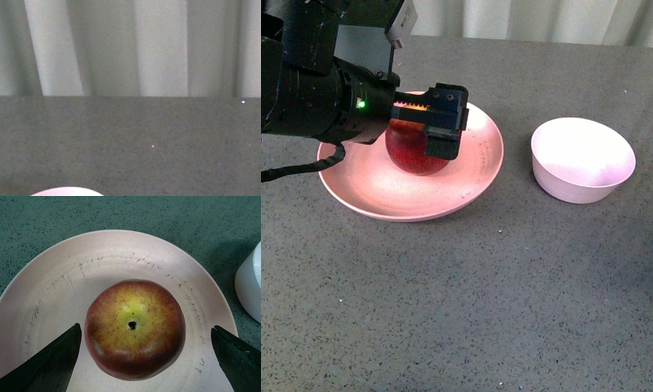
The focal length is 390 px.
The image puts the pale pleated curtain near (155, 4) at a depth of 65.5 cm.
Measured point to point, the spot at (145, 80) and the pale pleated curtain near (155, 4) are 14.5 cm apart.
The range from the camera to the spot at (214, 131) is 60.9 cm.
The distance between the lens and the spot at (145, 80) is 73.4 cm.
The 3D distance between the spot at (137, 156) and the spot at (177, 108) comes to 17.0 cm.
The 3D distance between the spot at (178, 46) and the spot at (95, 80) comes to 18.2 cm.
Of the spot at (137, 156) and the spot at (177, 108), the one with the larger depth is the spot at (177, 108).
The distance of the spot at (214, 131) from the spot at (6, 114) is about 36.3 cm.
